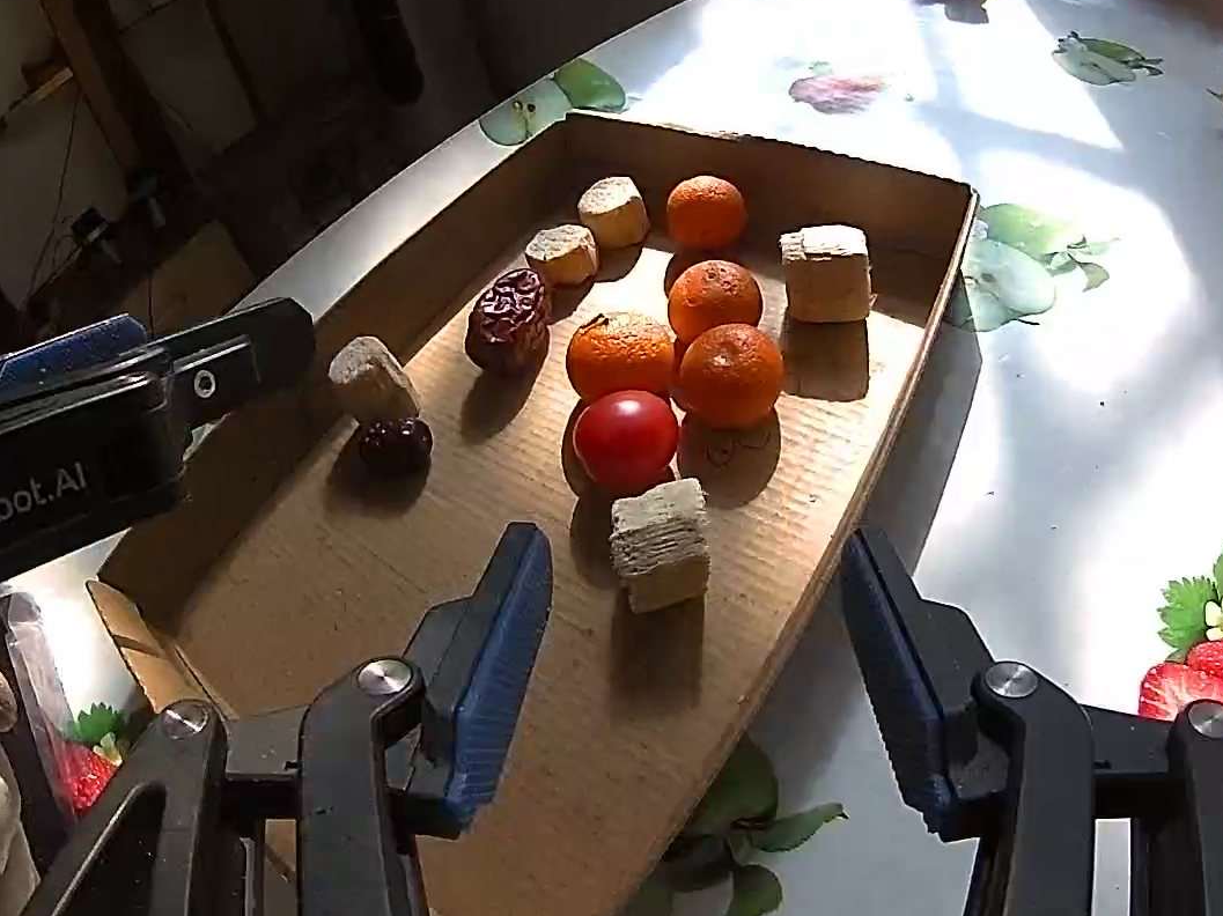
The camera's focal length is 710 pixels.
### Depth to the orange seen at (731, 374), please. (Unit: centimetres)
21.6 centimetres

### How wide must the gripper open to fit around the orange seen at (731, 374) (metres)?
0.032 metres

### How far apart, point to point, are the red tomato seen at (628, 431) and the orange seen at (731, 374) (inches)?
1.4 inches

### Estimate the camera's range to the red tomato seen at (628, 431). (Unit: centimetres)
20.5 centimetres

